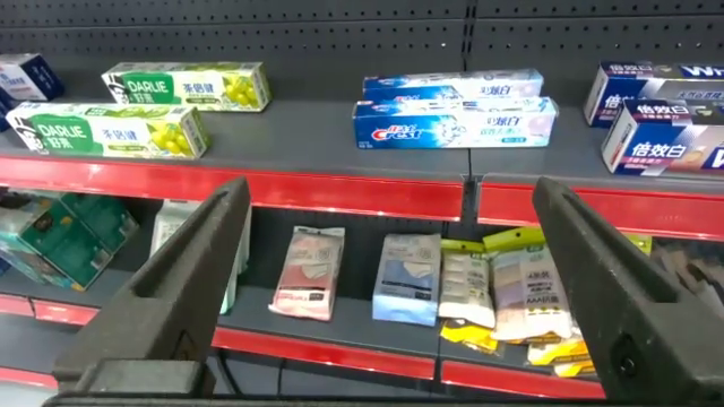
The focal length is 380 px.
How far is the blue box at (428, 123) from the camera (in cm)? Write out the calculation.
Physical span ≈ 19.5 cm
Opposite edges: (354, 125), (553, 121)
Span in the image = sqrt((553 - 354)^2 + (125 - 121)^2) = 199 px
Distance from the camera = focal length * physical span / span in the image = 380 * 19.5 / 199 = 37.2 cm
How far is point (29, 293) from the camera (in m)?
0.82
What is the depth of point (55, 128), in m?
0.41
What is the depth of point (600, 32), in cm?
52.6
